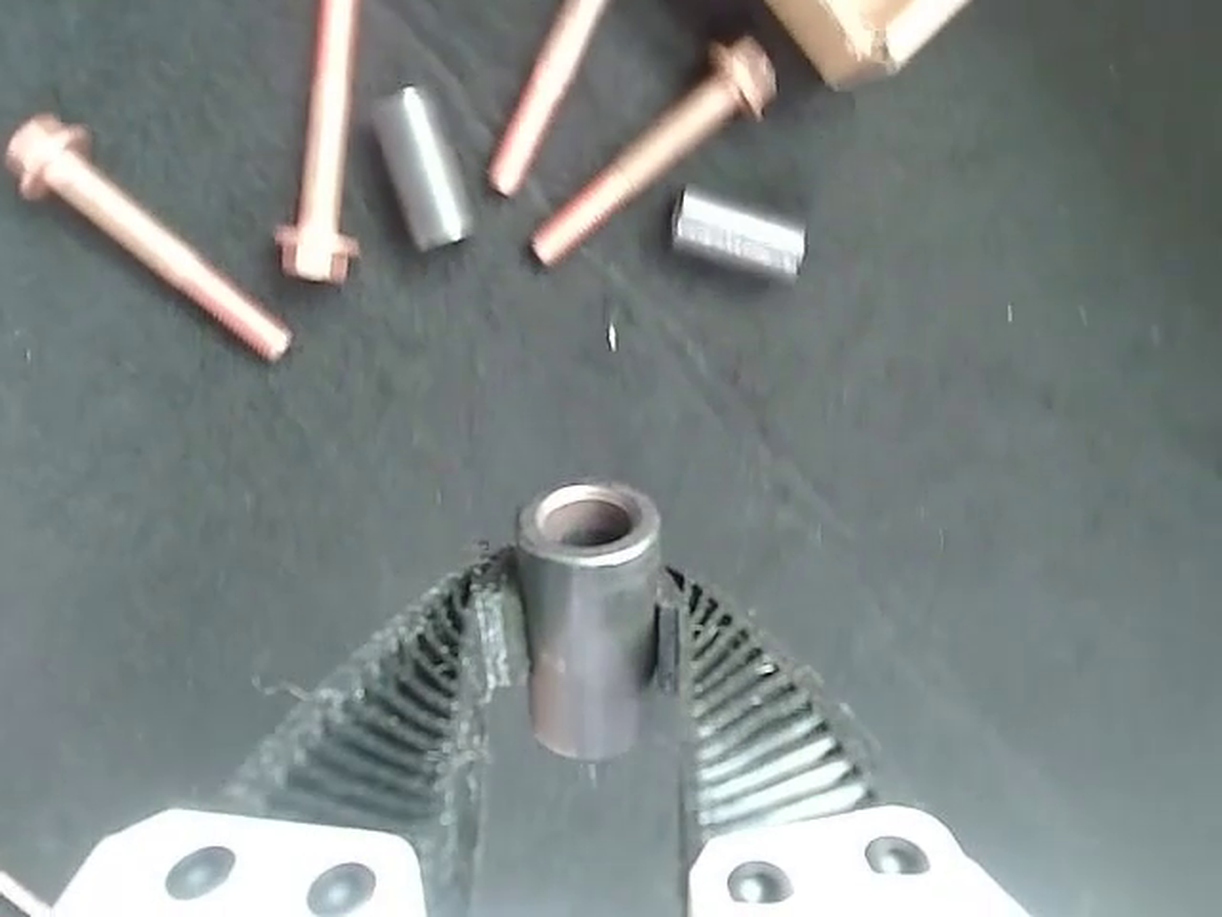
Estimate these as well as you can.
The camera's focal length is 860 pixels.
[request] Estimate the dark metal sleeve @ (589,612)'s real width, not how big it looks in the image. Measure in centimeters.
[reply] Roughly 1.8 cm.
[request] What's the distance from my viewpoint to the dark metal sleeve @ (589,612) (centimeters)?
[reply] Roughly 11.4 cm.
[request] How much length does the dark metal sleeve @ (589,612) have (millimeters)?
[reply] Roughly 40 mm.
